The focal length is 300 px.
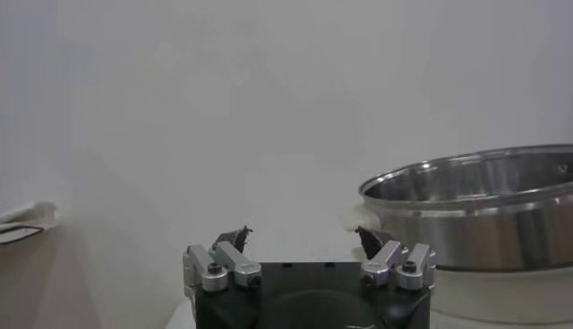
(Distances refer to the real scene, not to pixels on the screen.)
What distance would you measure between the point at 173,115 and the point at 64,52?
0.800 feet

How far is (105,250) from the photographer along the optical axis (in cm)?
64.1

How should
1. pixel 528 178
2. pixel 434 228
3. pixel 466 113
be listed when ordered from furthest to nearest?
pixel 466 113 > pixel 528 178 > pixel 434 228

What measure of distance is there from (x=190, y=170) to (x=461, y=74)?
0.68 metres

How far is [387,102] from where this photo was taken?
0.69 metres

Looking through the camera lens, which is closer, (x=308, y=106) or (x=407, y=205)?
(x=407, y=205)

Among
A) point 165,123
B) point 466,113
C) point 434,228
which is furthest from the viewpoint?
point 466,113

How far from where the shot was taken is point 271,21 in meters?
0.64

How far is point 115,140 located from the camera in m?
0.62

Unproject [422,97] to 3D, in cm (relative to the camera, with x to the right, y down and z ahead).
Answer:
(32.1, -16.3, 70.3)

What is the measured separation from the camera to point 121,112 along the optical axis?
0.62 metres

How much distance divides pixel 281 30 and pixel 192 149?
0.33 metres

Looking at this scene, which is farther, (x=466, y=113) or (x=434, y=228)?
(x=466, y=113)

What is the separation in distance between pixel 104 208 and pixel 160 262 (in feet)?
0.56

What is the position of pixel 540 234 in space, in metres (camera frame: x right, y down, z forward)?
(0.234, 0.064, 0.271)

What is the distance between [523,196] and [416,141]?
0.46 meters

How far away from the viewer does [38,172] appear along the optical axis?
1.984 ft

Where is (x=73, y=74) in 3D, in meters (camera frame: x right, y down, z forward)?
(-0.440, -0.187, 0.598)

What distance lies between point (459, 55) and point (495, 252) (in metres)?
0.58

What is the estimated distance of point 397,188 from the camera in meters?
0.49

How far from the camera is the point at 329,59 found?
66.8 centimetres

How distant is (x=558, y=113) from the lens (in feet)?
2.45

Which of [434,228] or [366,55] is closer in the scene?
[434,228]
